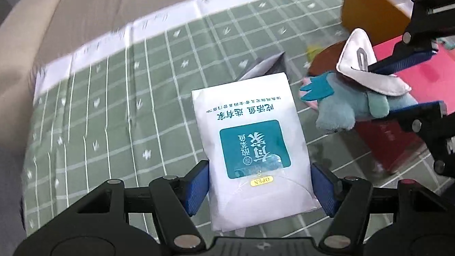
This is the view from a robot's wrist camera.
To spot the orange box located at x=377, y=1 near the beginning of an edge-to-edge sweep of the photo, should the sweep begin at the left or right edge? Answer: right
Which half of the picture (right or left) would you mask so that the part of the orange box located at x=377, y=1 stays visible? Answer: left
